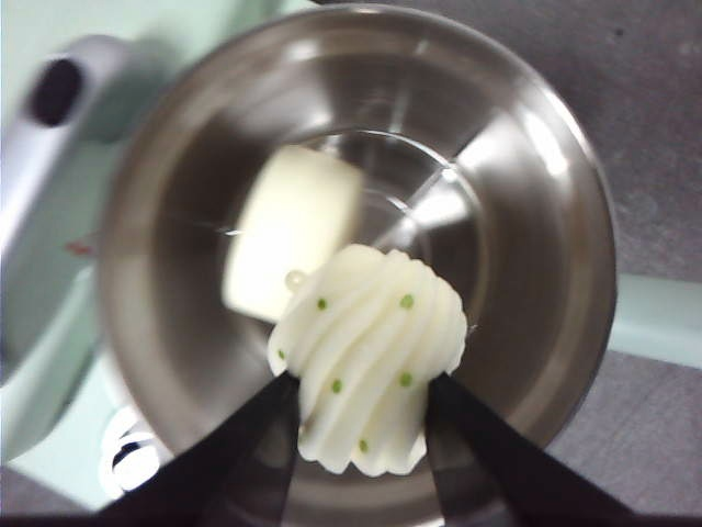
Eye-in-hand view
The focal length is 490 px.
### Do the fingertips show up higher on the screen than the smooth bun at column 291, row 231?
No

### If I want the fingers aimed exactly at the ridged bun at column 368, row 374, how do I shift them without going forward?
Right 1 millimetre, then up 13 millimetres

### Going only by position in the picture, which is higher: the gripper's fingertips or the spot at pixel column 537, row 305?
The spot at pixel column 537, row 305

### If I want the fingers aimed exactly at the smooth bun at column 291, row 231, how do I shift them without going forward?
Left 23 millimetres, then up 23 millimetres

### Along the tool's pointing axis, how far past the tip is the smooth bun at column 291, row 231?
50 millimetres

